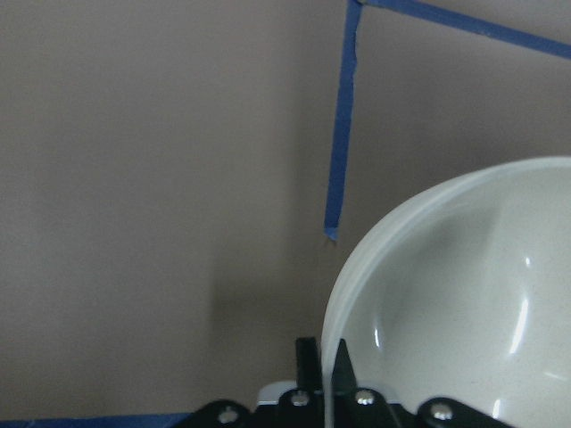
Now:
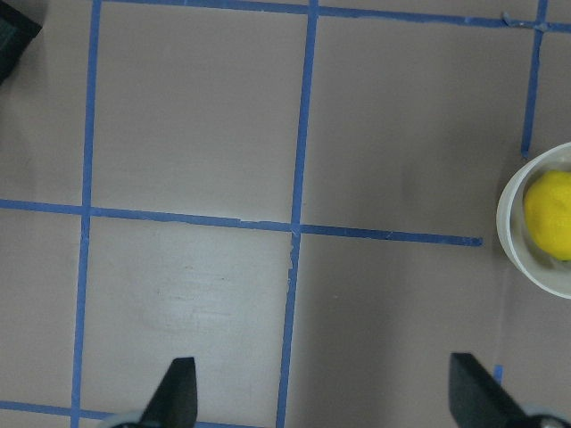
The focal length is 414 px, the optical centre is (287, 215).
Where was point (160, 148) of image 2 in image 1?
out of view
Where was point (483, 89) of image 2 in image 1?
[250, 99]
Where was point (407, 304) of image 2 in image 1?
out of view
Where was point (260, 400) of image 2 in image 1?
out of view
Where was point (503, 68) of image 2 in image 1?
[290, 61]
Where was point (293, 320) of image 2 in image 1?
out of view
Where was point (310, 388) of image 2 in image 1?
out of view
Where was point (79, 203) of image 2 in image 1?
out of view
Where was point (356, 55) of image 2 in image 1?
out of view
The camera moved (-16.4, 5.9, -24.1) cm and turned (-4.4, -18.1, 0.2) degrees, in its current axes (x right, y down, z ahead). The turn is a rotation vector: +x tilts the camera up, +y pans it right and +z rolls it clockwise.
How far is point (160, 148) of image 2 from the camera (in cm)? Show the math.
Match in image 1: out of view, so can't triangulate
Depth by eye ≈ 46.5 cm
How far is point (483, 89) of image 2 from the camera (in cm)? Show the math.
Match in image 1: (250, 99)
Lens distortion: small
Without the rotation = (250, 99) rotated by (4.4, 18.1, -0.2) degrees = (383, 61)
Disparity in x = 383 - 483 = -100 px
Pixels from centre = 383 - 287 = 96 px
Depth = (focal length · move right - pixels from centre · move ahead) / disparity = (414 · (-16.4) - 96 · (-24.1)) / (-100) = (-6789.6 - (-2313.6)) / (-100) = -4476 / (-100) = 44.8 cm
